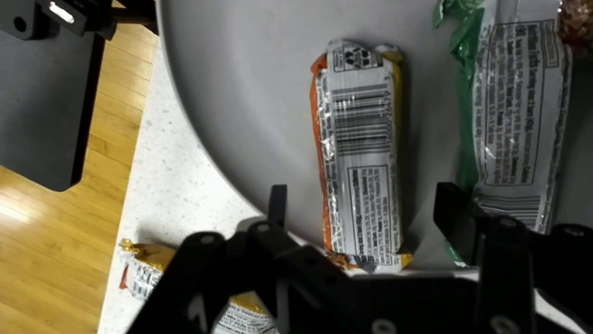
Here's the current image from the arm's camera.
> What's the distance to the spot at pixel (446, 131) from the camera position in mm?
177 millimetres.
> Where along the depth axis is the orange bar at (359, 149), counting from the camera in mm?
166 millimetres.
> So how much further back is the spot at pixel (195, 226) than the spot at pixel (428, 142), then in mm?
53 millimetres.
> Which sits further from the lens, the green bar at (516, 106) or the spot at pixel (432, 188)?
The spot at pixel (432, 188).
> How far is the spot at pixel (48, 162) away from the green bar at (516, 106) in mm?
408 millimetres.
> What's the camera's distance to the spot at pixel (16, 148) in mm?
354 millimetres.
> How much further from the camera does the spot at pixel (48, 162) appear to be than the spot at pixel (303, 92) in mm?
169 millimetres.
> how far away is the spot at pixel (303, 92) from the orange bar at (359, 149)
(in mm)
46 millimetres.
